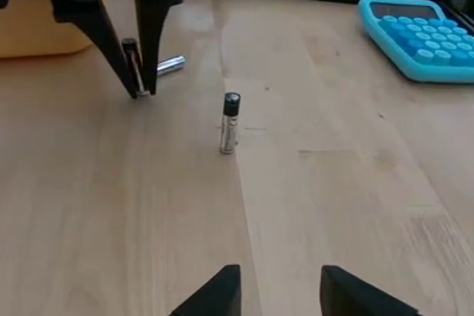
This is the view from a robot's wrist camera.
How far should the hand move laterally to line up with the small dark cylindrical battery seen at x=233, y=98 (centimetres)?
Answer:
left 1.9
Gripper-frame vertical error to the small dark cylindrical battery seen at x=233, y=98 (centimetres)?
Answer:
up 3.8
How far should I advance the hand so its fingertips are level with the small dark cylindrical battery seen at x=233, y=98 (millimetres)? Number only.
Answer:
157
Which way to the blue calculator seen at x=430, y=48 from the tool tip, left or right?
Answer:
right
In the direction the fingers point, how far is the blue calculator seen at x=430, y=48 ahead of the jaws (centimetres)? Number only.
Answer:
31.2
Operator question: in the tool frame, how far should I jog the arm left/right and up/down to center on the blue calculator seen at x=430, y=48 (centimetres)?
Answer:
right 16.9; up 7.4
